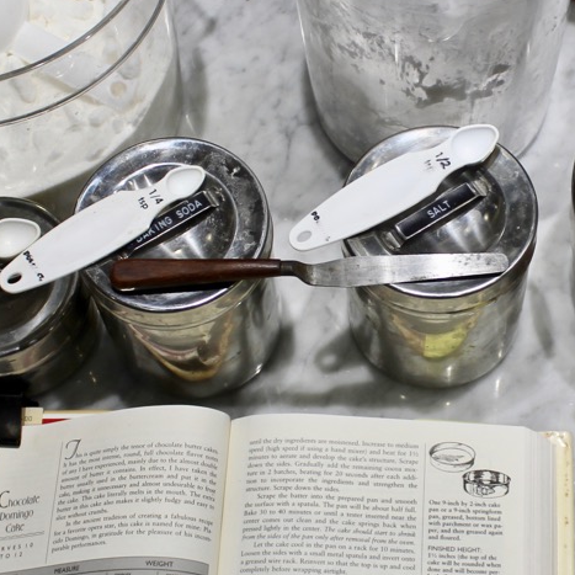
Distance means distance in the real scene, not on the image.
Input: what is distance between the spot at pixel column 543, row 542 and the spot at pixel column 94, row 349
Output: 27.7 cm.
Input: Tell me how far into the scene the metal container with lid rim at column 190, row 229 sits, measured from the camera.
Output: 92.9 cm.
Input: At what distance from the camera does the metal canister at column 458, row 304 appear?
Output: 90.7 cm.
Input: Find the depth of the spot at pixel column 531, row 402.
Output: 100.8 cm.
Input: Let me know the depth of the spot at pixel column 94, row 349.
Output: 101.7 cm.
